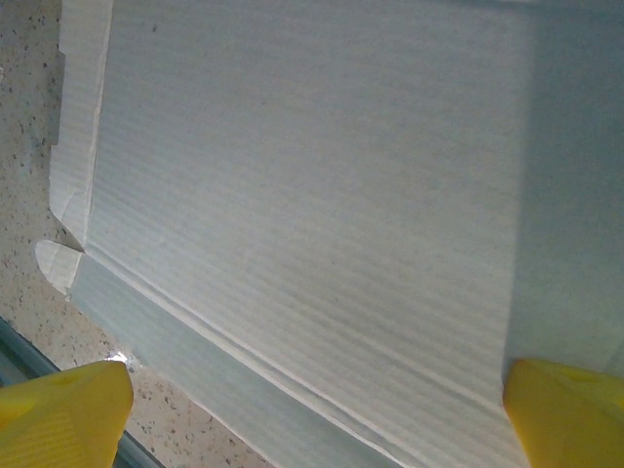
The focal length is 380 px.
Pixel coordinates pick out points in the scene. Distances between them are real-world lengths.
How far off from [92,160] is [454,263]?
0.514 ft

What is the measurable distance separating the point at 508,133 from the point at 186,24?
111 millimetres

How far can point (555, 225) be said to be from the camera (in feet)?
0.279

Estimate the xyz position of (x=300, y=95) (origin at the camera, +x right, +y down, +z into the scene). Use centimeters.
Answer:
(-0.4, -4.2, 11.3)

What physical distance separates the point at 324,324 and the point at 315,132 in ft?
0.191

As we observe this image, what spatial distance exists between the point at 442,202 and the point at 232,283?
0.251 feet

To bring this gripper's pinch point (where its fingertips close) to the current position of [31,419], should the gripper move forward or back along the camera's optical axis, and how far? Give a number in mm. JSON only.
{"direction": "back", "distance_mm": 29}

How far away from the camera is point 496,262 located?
0.302ft

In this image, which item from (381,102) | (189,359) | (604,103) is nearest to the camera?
(604,103)

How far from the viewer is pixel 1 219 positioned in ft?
0.714

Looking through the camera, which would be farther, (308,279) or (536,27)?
(308,279)

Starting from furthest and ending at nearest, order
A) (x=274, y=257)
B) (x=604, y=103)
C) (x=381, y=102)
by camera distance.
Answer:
(x=274, y=257) → (x=381, y=102) → (x=604, y=103)

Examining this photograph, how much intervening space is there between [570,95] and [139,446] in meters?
0.212

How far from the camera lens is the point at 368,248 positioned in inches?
4.25

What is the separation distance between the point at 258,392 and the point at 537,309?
0.094 m

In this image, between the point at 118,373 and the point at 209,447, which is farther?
the point at 209,447

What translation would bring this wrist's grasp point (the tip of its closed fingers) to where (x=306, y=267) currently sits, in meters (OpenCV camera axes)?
(-0.003, -0.025, 0.026)

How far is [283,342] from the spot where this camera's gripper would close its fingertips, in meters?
0.036

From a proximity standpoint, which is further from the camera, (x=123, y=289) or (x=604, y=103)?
(x=123, y=289)

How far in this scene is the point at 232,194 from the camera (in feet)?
0.426

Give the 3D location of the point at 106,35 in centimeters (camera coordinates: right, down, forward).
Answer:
(-8.3, -8.2, 15.2)

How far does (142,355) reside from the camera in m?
0.167

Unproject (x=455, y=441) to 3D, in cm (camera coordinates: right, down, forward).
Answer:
(3.9, 5.5, 10.2)

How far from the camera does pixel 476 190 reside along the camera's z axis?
0.303 ft

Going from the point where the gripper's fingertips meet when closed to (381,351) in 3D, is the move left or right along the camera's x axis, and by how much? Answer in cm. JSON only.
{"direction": "right", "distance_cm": 1.8}

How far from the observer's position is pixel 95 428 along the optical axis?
0.080 meters

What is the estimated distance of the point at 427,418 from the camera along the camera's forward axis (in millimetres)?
106
